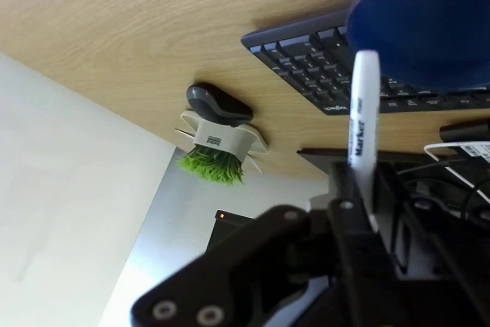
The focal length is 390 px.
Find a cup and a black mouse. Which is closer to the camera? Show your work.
Cup: at (445, 13), depth ~ 17.2 cm
Black mouse: at (215, 105), depth ~ 52.4 cm
Depths: 17.2 < 52.4
Closer to the camera: cup
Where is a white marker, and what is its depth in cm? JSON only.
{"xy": [366, 66], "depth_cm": 15.6}
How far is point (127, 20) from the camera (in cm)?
43.1
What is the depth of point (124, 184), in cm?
100.0
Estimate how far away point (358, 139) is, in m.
0.161
